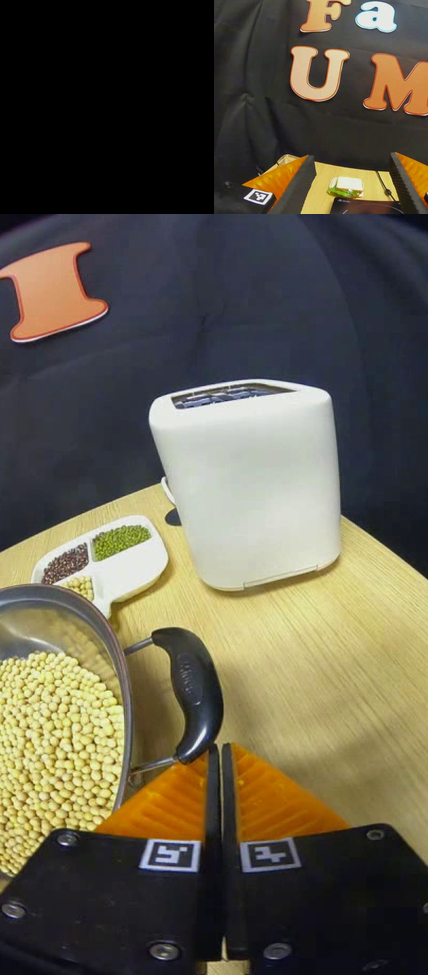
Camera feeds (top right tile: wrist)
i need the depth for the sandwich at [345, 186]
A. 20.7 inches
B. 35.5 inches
A.

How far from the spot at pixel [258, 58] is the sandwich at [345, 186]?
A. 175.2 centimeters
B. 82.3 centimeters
B.

